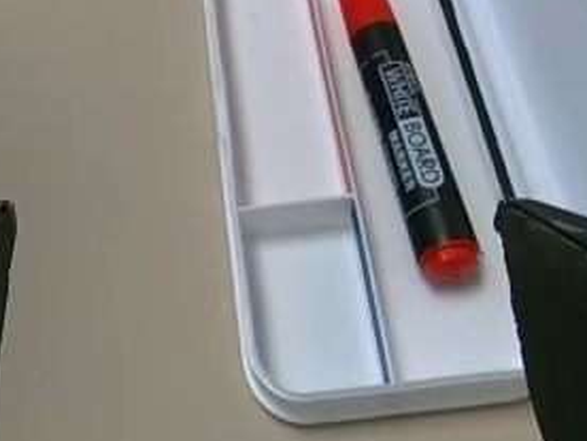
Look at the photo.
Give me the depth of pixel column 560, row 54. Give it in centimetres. 26.0cm
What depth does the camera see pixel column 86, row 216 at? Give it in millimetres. 266mm
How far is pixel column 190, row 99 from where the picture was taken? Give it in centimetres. 29.2cm
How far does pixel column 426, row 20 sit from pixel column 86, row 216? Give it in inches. 5.5in
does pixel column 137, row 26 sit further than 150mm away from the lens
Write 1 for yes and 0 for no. 1
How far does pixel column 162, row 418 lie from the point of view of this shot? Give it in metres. 0.231m
